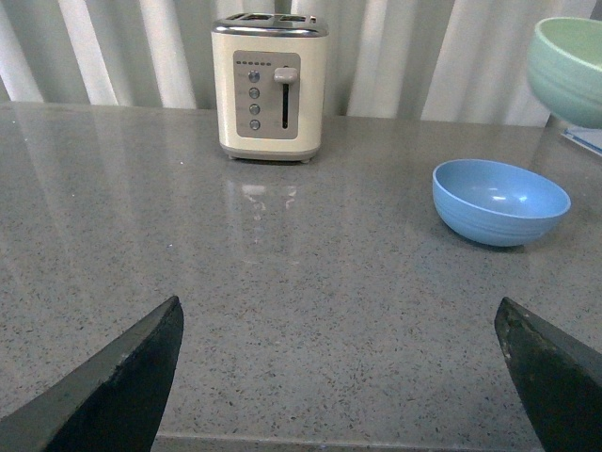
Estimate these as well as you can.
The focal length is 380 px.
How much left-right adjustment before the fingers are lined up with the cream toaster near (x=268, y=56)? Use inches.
Should be 1.9 in left.

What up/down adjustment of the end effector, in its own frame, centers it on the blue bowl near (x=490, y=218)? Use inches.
Move 3.6 in down.

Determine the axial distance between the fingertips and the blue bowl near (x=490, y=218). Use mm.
Estimated 224 mm.

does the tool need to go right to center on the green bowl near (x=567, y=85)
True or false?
True

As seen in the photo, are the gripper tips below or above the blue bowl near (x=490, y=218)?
In the photo, the gripper tips are below the blue bowl near (x=490, y=218).

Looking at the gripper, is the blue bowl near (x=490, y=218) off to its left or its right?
My answer: right.

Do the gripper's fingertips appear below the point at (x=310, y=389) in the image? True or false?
False.

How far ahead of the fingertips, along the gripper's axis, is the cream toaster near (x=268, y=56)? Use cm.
Approx. 42.3 cm.

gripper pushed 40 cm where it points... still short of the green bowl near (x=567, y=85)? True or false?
False

